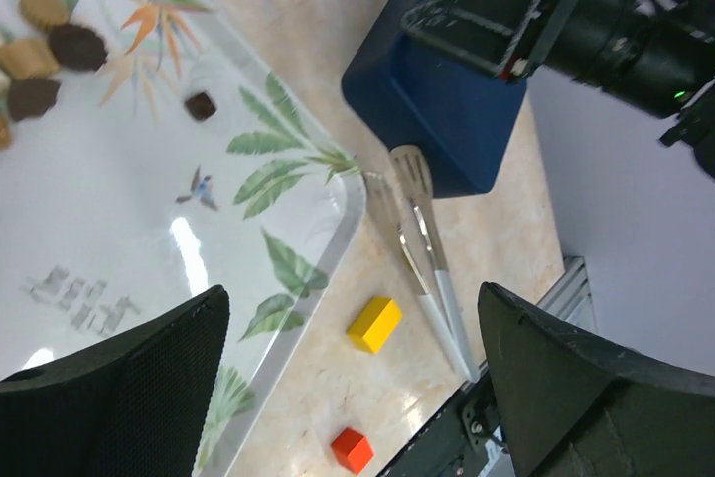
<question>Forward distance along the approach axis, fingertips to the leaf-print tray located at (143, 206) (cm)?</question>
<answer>12.0cm</answer>
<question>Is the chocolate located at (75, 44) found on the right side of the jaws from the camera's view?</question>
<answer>no</answer>
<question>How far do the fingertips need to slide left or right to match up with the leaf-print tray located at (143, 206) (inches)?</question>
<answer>5.6in to the left</answer>
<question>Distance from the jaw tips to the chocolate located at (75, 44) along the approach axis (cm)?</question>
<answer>16.4cm</answer>
